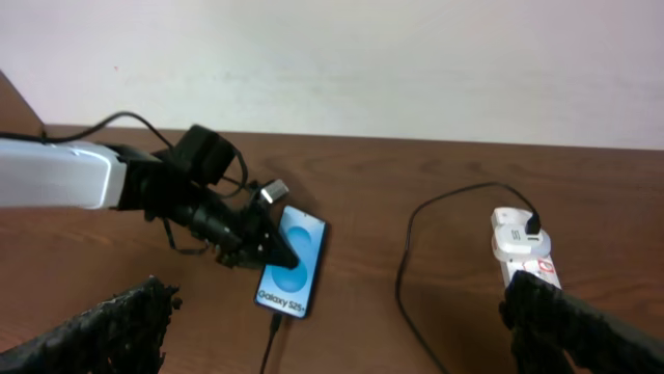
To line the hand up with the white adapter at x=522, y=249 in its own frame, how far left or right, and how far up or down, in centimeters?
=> 25.8 centimeters to the right and 19.4 centimeters down
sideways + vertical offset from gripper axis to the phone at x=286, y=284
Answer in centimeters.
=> 6.0 centimeters to the left and 24.5 centimeters down
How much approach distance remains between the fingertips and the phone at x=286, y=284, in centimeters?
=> 29.4 centimeters
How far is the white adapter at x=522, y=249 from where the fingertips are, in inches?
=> 17.4 inches
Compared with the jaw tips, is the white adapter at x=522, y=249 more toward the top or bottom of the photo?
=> top
